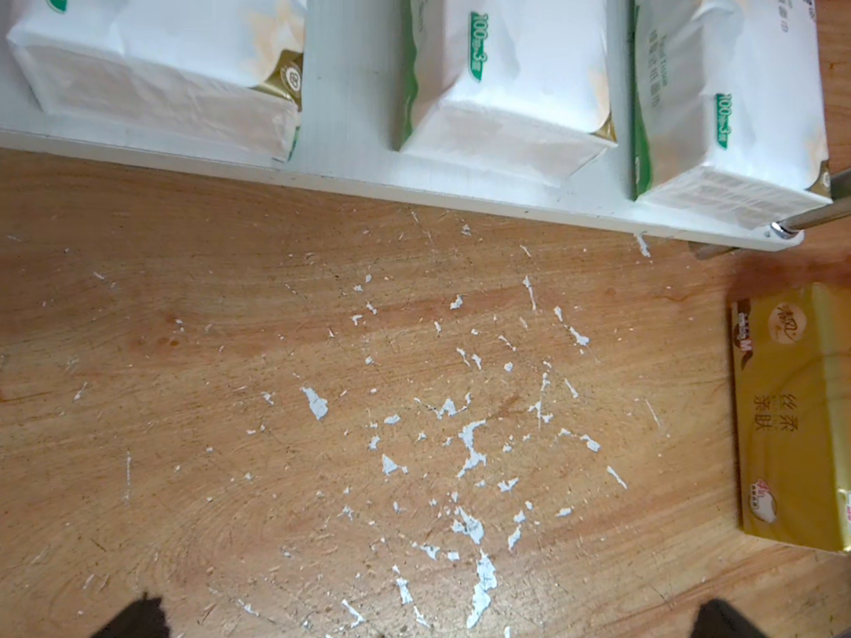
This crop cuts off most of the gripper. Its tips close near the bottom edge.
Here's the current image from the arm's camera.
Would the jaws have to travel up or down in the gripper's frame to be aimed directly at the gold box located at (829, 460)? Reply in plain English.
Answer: Move the gripper down.
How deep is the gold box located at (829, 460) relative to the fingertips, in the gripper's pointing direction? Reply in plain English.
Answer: 190 mm along the approach axis.
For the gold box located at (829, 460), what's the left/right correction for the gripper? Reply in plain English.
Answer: Just about 250 mm right.
